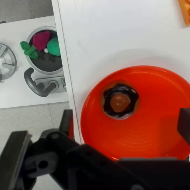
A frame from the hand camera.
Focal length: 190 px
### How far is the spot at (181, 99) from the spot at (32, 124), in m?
About 1.124 metres.

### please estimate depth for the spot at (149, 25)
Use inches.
About 11.1 inches.

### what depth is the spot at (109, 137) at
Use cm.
About 33.4 centimetres.

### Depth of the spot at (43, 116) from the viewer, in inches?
About 48.9 inches.

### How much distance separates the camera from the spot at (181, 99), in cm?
About 29.5 centimetres.

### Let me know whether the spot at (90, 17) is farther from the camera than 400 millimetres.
No.

